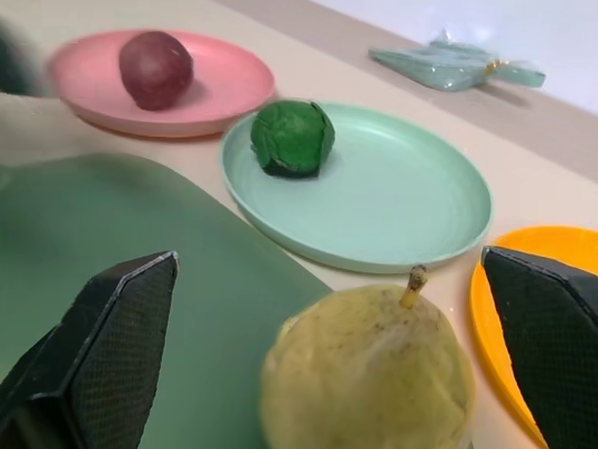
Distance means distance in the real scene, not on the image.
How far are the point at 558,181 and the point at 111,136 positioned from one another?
1.252 feet

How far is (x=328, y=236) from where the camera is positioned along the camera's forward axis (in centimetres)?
27.9

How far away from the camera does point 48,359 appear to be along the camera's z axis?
0.059m

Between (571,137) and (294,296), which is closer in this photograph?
(294,296)

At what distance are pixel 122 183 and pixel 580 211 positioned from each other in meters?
0.355

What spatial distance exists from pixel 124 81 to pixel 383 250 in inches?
9.43

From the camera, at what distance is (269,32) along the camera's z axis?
582 mm

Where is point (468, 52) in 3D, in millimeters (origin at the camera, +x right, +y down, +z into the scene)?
(222, -224, 585)

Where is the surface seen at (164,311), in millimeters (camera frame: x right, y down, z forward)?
(-28, 18, 90)

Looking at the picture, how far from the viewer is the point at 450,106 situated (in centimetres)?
49.3

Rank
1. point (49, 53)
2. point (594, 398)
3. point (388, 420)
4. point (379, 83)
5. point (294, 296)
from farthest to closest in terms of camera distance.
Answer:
point (379, 83) > point (49, 53) > point (294, 296) > point (388, 420) > point (594, 398)

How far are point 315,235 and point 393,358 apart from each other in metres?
0.157

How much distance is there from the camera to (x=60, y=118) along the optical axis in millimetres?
340

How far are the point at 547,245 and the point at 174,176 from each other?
0.259m

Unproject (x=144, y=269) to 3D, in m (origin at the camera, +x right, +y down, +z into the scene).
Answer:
(-0.029, 0.009, 0.082)

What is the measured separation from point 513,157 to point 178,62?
313 mm

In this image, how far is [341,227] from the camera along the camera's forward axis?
0.288m

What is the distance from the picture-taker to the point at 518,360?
8.6 cm

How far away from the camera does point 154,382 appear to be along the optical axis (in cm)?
8.4

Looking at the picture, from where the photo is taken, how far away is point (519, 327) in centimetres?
8.5

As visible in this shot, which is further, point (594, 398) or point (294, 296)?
point (294, 296)

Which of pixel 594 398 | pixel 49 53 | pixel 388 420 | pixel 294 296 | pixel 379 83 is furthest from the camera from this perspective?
pixel 379 83

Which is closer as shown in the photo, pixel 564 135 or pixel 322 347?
pixel 322 347
